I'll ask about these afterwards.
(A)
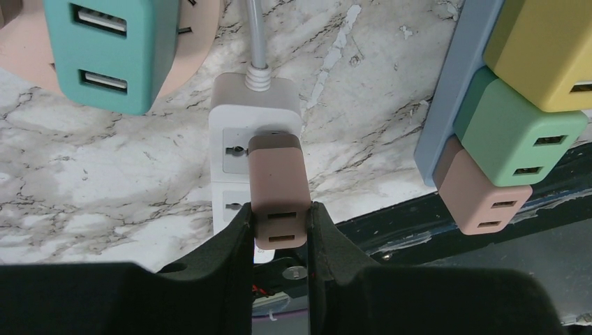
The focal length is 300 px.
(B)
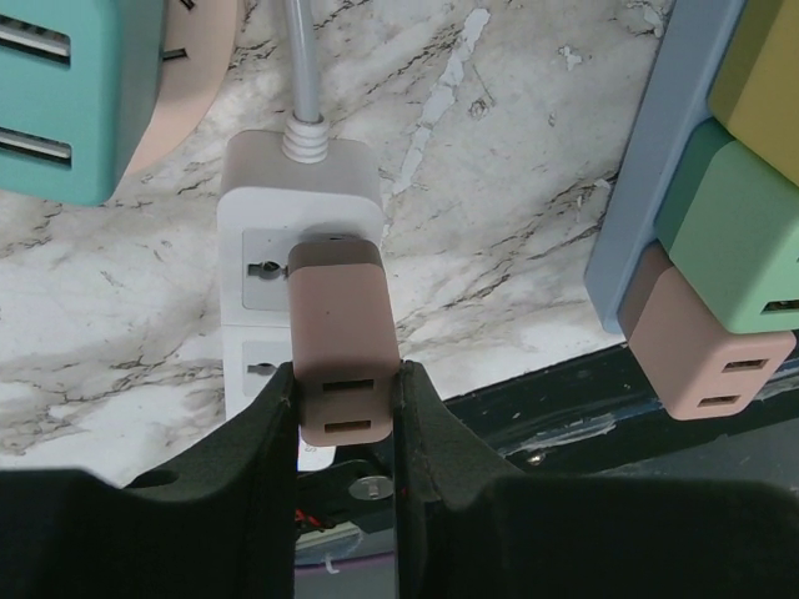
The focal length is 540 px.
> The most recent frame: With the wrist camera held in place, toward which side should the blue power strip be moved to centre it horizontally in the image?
Left.
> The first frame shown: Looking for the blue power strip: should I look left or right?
Right.
